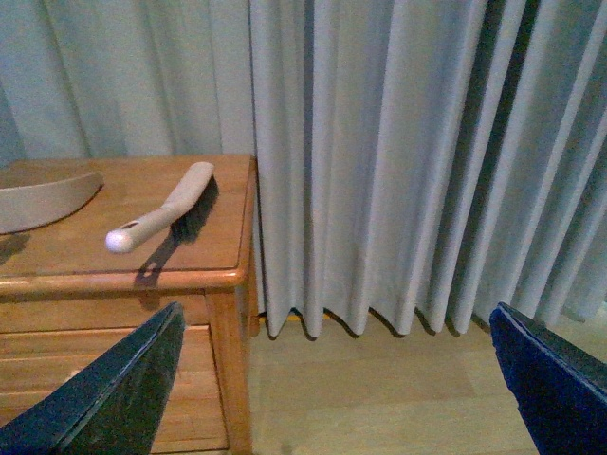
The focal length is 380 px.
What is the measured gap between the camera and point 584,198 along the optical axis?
882 millimetres

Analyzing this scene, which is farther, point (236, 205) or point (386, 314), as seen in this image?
point (386, 314)

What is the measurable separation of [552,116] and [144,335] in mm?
902

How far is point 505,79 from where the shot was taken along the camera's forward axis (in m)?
0.734

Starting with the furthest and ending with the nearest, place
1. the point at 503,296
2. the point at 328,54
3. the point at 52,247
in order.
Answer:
the point at 503,296 > the point at 328,54 > the point at 52,247

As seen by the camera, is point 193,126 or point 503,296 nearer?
point 193,126

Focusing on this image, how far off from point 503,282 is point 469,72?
0.549 meters

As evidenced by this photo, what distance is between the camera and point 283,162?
78.5cm

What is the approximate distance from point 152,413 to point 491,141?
0.861 m

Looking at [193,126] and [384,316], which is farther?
[384,316]

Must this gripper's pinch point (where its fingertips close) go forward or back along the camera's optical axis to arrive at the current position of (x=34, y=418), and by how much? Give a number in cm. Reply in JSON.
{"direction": "back", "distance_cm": 3.8}

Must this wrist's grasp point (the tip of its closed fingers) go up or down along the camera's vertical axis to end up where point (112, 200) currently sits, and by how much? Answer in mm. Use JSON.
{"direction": "up", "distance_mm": 72}

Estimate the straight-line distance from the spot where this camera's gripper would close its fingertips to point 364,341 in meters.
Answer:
0.936

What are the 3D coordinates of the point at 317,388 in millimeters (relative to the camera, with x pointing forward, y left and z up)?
(865, -31, -359)

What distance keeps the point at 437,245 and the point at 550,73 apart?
0.419 metres

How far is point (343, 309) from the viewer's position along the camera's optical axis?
3.353 ft

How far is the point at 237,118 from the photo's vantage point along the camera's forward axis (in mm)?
744

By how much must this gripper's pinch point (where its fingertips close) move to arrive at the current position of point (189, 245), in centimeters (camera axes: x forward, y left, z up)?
(37.7, 15.3, 0.5)

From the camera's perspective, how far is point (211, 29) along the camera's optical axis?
0.675 m

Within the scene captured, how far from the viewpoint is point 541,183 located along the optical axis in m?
0.806

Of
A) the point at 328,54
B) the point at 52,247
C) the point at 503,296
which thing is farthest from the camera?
the point at 503,296

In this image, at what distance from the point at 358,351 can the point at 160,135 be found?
68.7cm

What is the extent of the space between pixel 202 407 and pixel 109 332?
19.6 centimetres

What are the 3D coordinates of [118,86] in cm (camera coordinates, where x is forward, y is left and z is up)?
(69.7, 34.5, 27.1)

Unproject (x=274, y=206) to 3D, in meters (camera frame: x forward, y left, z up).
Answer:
(0.812, 0.063, 0.056)

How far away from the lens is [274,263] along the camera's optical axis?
88.0cm

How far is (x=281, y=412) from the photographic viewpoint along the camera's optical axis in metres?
0.810
